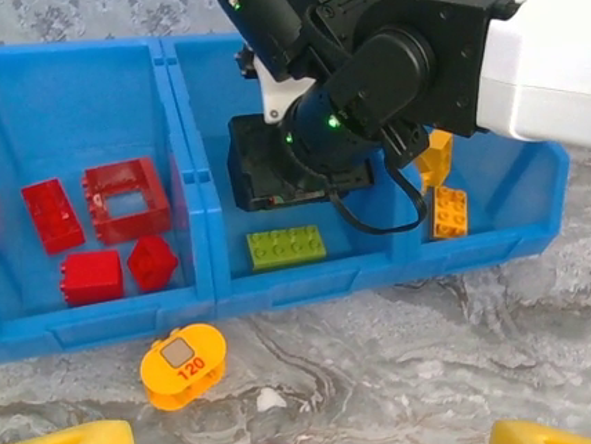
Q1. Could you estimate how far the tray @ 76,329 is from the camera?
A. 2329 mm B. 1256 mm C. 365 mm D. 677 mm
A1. C.

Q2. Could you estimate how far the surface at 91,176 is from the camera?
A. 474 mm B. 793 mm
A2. A.

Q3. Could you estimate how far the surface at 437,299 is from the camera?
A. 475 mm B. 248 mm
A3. A.

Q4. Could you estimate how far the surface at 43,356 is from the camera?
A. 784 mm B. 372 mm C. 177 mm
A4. B.

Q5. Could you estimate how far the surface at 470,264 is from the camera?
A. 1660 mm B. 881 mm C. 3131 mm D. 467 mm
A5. D.

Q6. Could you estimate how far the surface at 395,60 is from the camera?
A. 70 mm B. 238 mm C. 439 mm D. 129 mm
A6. B.

